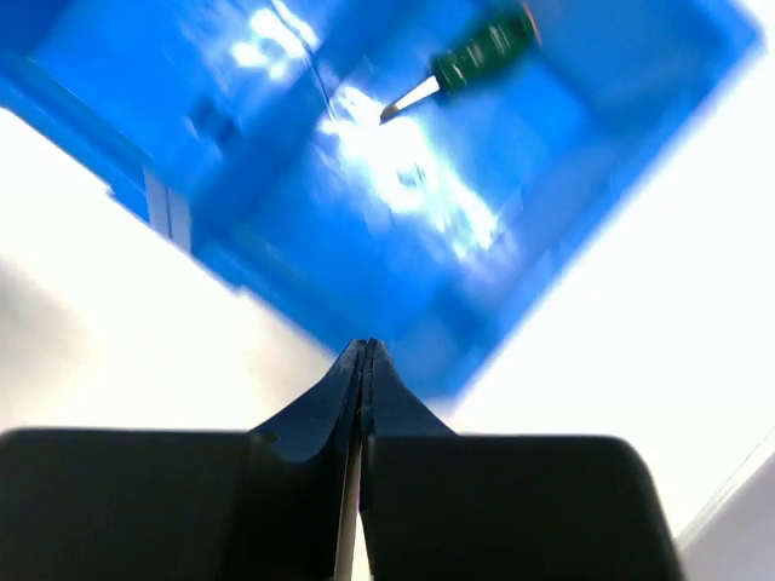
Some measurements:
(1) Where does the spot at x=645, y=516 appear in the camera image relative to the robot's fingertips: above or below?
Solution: below
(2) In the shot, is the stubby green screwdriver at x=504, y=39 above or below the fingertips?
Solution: above
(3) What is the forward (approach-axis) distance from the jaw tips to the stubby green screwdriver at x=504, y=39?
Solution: 21.1cm
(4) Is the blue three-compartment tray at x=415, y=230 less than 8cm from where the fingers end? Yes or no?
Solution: no
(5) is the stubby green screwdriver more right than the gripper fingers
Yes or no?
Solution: yes
